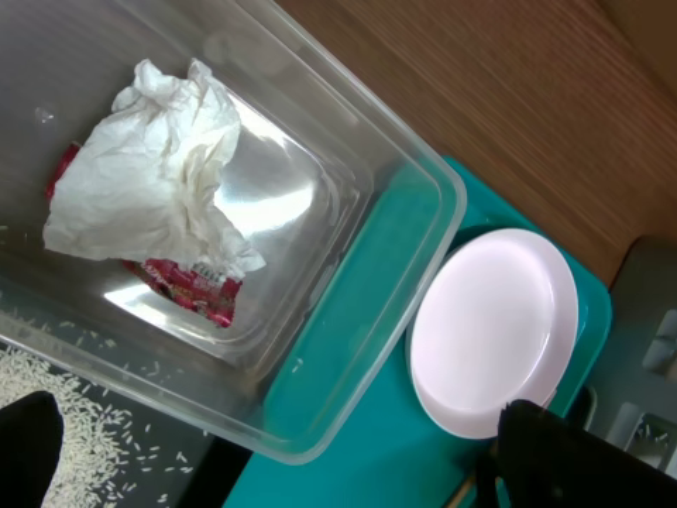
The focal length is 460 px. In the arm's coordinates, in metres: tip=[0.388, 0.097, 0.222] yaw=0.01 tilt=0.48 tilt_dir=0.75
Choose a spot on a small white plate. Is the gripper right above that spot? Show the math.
Small white plate: pixel (492, 332)
Spot straight below the gripper: (169, 271)
Gap right in the picture ≈ 0.290 m
Gap up in the picture ≈ -0.080 m
Picture right, in the arm's axes = (cos(yaw), sin(yaw)) = (cos(0.01), sin(0.01)) = (1.000, 0.010)
Picture up, in the arm's axes = (-sin(yaw), cos(yaw)) = (-0.010, 1.000)
Move = gap right · picture right + gap up · picture up = 0.290 · (1.000, 0.010) + (-0.080) · (-0.010, 1.000) = (0.291, -0.077) m
Target = tip + move = (0.388, 0.097) + (0.291, -0.077) = (0.679, 0.020) m
Distance to move = √(0.291² + (-0.077)²) = 0.301 m
Lined up (within 0.02 m)? 0.301 ≥ 0.02, so no
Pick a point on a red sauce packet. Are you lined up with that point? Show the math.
Red sauce packet: pixel (198, 289)
Spot straight below the gripper: (169, 271)
Gap right in the picture ≈ 0.017 m
Gap up in the picture ≈ -0.013 m
Picture right, in the arm's axes = (cos(yaw), sin(yaw)) = (cos(0.01), sin(0.01)) = (1.000, 0.010)
Picture up, in the arm's axes = (-sin(yaw), cos(yaw)) = (-0.010, 1.000)
Move = gap right · picture right + gap up · picture up = 0.017 · (1.000, 0.010) + (-0.013) · (-0.010, 1.000) = (0.017, -0.013) m
Target = tip + move = (0.388, 0.097) + (0.017, -0.013) = (0.405, 0.084) m
Distance to move = √(0.017² + (-0.013)²) = 0.021 m
Lined up (within 0.02 m)? 0.021 ≥ 0.02, so no
